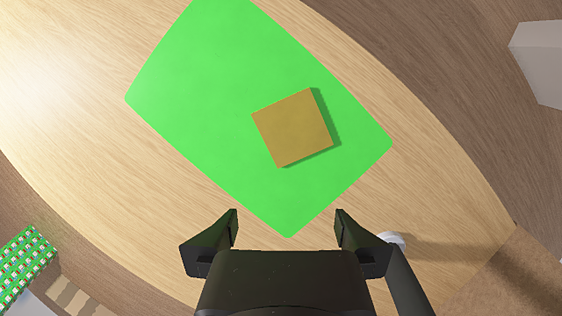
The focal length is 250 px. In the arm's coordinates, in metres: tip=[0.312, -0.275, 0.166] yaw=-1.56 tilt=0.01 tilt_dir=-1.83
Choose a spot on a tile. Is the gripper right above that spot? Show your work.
Tile: pixel (292, 127)
Where the gripper would land: (285, 130)
Error right in the picture: about 0.012 m
Error up in the picture: about 0.006 m
Picture right, in the arm's axes = (cos(yaw), sin(yaw)) = (cos(-1.56), sin(-1.56)) = (0.011, -1.000)
Picture up, in the arm's axes = (-sin(yaw), cos(yaw)) = (1.000, 0.011)
Move = error right * picture right + error up * picture up = 0.012 * (0.011, -1.000) + 0.006 * (1.000, 0.011) = (0.006, -0.012) m
Target = tip + move = (0.312, -0.275) + (0.006, -0.012) = (0.318, -0.287) m
Length of the move = sqrt(0.006^2 + (-0.012)^2) = 0.013 m
Lined up (within 0.02 m)? 0.013 < 0.02, so yes
